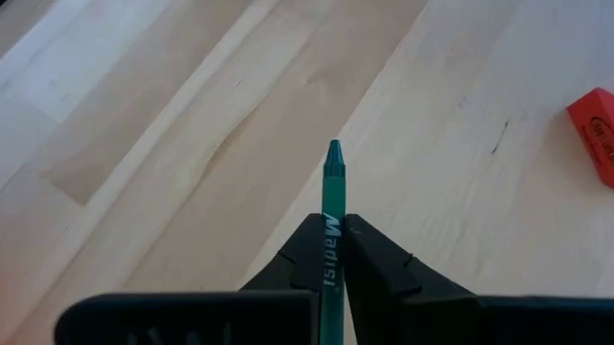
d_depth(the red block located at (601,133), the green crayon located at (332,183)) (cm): 5.1
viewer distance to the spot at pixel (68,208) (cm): 17.1
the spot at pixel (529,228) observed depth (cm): 15.5
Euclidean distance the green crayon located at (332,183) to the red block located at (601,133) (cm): 14.7
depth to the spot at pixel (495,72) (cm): 18.3
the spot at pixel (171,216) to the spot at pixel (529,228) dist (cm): 17.8
